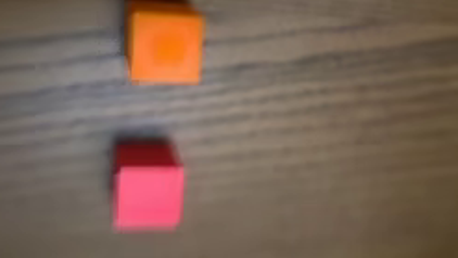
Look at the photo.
In reality, the red cube at [151, 175] is 26 mm wide.
Along its longest axis, the red cube at [151, 175] measures 37 mm.
